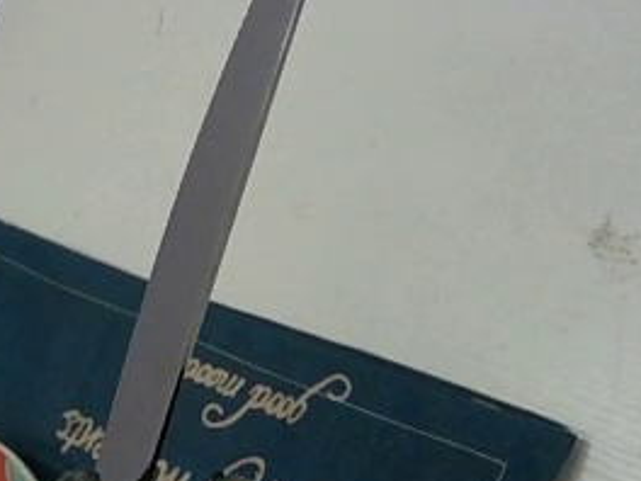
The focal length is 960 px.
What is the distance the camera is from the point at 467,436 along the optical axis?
1.079 ft

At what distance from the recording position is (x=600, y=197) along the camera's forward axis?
1.119 ft

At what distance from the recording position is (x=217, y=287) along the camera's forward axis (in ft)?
1.399

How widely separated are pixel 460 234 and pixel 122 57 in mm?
257

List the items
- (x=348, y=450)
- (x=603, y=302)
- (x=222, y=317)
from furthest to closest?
(x=222, y=317)
(x=348, y=450)
(x=603, y=302)

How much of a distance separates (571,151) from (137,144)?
23.4 cm

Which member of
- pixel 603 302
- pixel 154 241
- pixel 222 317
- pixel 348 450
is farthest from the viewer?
pixel 154 241

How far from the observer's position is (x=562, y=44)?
376mm

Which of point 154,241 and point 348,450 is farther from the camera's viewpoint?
point 154,241

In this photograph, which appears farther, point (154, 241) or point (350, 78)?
point (154, 241)

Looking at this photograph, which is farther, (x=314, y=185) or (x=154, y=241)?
(x=154, y=241)

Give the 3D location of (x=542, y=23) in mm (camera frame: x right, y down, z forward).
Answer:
(80, -79, 384)

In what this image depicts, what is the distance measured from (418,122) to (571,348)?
4.64 inches

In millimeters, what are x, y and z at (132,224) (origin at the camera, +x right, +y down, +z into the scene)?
(-95, -8, 478)

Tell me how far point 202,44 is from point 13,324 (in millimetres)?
178

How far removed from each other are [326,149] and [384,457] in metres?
0.142

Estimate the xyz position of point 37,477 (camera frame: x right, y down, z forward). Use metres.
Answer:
(-0.137, 0.115, 0.444)

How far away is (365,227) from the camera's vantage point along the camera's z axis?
39.3 cm

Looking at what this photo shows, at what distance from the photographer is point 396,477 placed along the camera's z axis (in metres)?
0.338

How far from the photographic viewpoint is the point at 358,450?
35.1cm

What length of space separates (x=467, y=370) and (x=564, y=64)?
0.116m

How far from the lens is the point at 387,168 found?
0.398 m

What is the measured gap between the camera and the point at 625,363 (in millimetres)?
314
